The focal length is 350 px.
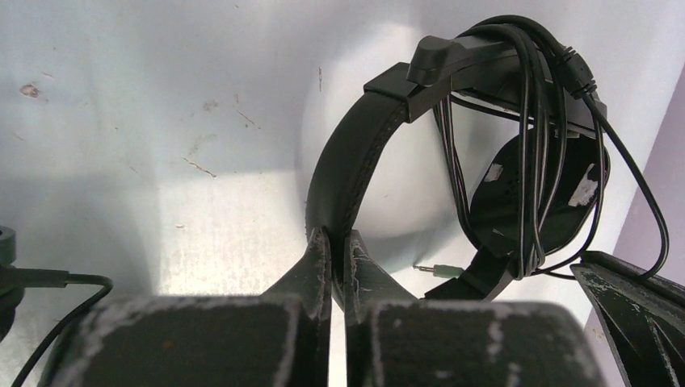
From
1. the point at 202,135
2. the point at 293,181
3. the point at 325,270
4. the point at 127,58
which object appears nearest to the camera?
the point at 325,270

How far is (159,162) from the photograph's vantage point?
13.5 cm

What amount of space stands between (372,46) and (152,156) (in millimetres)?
111

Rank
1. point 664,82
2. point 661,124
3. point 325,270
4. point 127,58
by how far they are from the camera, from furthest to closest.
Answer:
point 661,124, point 664,82, point 127,58, point 325,270

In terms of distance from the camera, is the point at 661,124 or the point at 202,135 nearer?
the point at 202,135

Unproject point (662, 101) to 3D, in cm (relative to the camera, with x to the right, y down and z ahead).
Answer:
(36.6, -10.7, 39.7)

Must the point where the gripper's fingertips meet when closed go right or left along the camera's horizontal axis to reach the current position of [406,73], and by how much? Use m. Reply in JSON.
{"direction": "right", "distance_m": 0.026}

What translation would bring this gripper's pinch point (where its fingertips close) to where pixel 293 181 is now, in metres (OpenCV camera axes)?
(-0.023, -0.024, 0.021)

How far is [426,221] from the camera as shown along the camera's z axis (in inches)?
9.23

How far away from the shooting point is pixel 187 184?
0.471ft

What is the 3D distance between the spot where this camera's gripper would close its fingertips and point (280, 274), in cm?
5.3

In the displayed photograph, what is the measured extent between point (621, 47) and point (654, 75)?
98 millimetres

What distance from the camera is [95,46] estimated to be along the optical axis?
0.114 metres

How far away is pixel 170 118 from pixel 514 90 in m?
0.153

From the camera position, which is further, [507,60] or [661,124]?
[661,124]

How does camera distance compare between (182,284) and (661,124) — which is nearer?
(182,284)

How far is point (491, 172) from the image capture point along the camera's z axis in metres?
0.245

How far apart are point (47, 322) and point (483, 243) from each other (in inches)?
9.09

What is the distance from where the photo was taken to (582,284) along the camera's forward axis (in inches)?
7.21

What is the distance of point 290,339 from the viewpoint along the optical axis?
0.033 metres

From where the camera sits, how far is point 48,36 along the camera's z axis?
0.351ft

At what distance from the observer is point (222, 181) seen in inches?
5.96

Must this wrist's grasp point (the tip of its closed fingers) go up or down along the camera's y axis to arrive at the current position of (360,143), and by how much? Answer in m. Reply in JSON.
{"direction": "up", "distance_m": 0.037}

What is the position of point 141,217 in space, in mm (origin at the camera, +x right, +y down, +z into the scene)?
(-81, 9, 138)

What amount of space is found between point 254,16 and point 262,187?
72mm

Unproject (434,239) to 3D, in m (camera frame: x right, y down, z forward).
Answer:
(0.063, 0.032, 0.245)

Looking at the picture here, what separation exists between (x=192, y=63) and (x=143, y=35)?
0.018 metres
